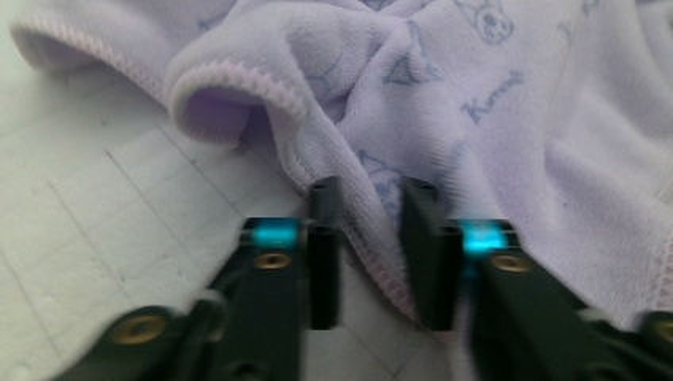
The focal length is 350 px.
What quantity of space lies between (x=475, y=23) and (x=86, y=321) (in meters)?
0.157

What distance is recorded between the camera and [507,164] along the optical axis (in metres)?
0.109

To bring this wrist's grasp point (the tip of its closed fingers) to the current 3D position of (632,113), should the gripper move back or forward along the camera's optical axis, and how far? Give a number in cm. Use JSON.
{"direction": "forward", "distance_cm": 3.1}

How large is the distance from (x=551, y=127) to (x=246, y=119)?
113mm

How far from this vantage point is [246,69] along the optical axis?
83 mm

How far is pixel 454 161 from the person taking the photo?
9.6cm

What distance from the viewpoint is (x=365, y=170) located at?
101 mm

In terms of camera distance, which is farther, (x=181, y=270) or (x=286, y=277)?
(x=181, y=270)

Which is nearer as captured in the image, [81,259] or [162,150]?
[81,259]

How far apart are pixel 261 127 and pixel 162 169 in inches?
1.48

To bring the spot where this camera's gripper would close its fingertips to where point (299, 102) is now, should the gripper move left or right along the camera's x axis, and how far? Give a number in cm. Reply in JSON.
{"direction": "left", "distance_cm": 1.9}

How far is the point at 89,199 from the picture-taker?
113mm

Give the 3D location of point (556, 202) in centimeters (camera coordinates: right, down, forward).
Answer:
(7.0, 0.4, 10.9)

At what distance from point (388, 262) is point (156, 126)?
102 mm

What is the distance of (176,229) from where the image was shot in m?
0.110

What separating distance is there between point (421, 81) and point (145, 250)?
10.0 centimetres

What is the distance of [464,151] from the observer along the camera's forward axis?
0.318 feet

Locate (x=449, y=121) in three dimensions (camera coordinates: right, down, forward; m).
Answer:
(0.033, -0.020, 0.100)

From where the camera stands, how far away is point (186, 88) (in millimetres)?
85

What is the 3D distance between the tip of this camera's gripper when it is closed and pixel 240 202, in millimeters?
43

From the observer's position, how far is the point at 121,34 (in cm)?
10.1

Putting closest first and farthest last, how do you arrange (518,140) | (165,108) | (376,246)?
(376,246), (518,140), (165,108)

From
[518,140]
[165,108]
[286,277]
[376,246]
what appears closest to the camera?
[286,277]

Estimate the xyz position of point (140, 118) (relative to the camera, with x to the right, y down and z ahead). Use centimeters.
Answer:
(-7.6, -2.8, 13.3)

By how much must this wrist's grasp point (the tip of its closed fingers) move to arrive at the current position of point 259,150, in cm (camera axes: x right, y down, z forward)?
(-3.8, -2.3, 1.6)

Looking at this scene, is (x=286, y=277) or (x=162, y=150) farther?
(x=162, y=150)

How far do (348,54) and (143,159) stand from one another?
8.1 cm
